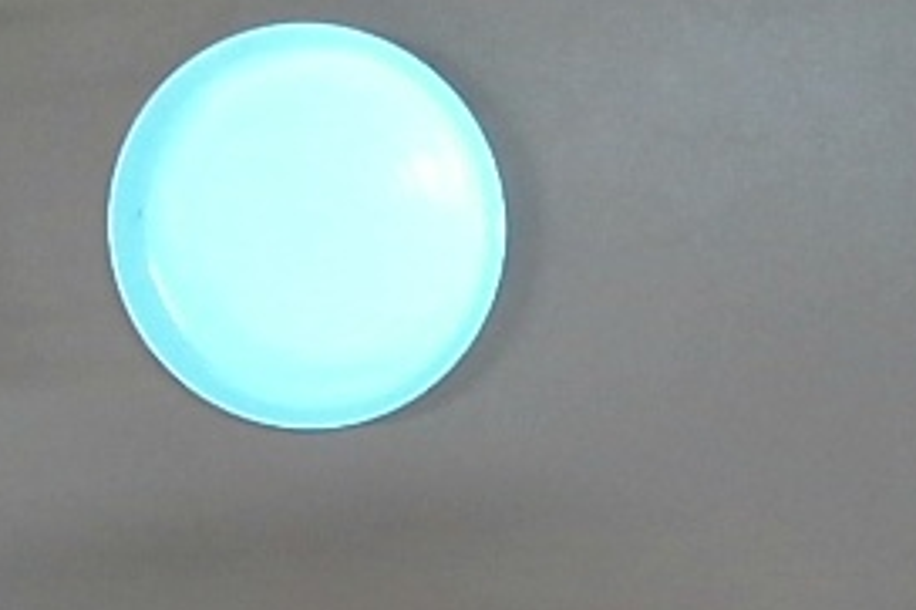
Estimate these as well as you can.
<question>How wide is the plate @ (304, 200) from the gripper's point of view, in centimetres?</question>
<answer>18.6 centimetres</answer>
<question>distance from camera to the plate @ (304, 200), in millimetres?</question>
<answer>613 millimetres</answer>
